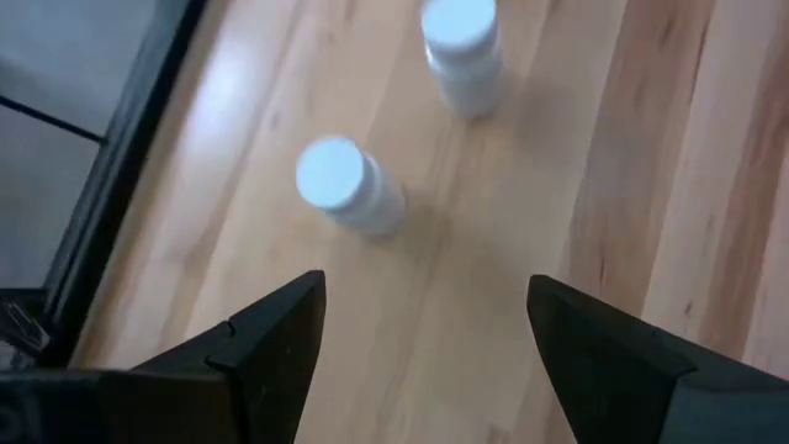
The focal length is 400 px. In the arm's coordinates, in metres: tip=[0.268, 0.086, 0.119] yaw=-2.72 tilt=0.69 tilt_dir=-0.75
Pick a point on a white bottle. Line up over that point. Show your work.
White bottle: at (347, 186)
Where the gripper would land: (484, 319)
Offset right in the image ≈ -0.050 m
Offset up in the image ≈ 0.057 m
Image right, in the arm's axes = (cos(yaw), sin(yaw)) = (cos(-2.72), sin(-2.72)) = (-0.912, -0.409)
Image up, in the arm's axes = (-sin(yaw), cos(yaw)) = (0.409, -0.912)
Move = offset right × image right + offset up × image up = -0.050 × (-0.912, -0.409) + 0.057 × (0.409, -0.912) = (0.069, -0.032) m
Goal = tip + move = (0.268, 0.086) + (0.069, -0.032) = (0.337, 0.054) m
Distance to move = √(0.069² + (-0.032)²) = 0.076 m
Lined up before moving (within 0.02 m)? 0.076 ≥ 0.02, so no
